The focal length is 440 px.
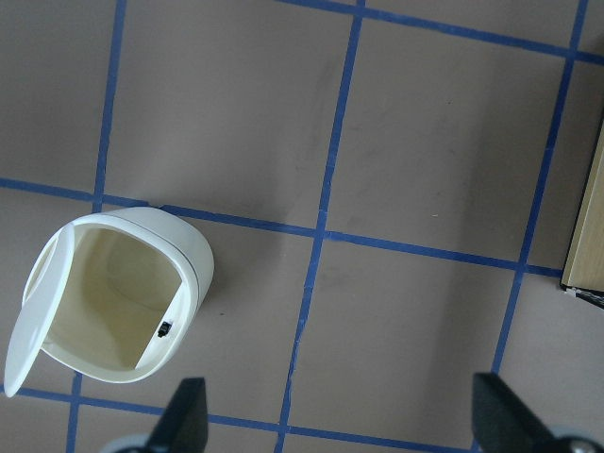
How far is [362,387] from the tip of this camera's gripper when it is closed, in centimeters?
38.7

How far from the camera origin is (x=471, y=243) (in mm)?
496

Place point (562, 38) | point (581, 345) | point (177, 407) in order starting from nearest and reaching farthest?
1. point (177, 407)
2. point (562, 38)
3. point (581, 345)

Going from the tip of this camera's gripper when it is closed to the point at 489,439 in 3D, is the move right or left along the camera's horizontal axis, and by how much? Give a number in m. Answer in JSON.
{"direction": "right", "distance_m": 0.044}

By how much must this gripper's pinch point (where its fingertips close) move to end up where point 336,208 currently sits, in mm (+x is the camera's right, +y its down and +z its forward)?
(21, -77, 325)

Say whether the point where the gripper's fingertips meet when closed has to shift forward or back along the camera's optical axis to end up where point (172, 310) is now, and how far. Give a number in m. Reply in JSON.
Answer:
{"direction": "forward", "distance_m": 0.201}

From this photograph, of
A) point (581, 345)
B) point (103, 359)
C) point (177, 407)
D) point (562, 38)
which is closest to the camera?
point (177, 407)

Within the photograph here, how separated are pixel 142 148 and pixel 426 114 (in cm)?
30.8

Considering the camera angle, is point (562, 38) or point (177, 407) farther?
point (562, 38)

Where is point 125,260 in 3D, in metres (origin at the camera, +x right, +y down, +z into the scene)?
(-0.201, 0.041, 0.481)

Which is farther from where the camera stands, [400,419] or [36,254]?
[400,419]

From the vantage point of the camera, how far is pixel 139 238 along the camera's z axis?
34.3 cm

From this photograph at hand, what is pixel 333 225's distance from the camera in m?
0.487

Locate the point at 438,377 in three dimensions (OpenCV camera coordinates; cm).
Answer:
(15.6, 18.3, 52.0)

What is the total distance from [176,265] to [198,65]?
0.225 m

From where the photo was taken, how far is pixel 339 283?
49.8 centimetres

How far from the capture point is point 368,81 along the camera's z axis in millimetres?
465

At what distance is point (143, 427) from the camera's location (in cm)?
51.7

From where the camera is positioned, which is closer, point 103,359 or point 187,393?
point 187,393

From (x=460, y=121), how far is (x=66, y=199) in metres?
0.435

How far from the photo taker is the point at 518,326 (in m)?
0.514

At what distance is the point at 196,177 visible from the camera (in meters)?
0.474

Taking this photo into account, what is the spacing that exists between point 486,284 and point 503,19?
290 mm

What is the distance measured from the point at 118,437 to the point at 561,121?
62.5 centimetres

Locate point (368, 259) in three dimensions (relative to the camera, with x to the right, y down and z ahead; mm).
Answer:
(69, 40, 495)

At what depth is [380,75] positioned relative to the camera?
464 mm

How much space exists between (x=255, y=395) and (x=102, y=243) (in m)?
0.246
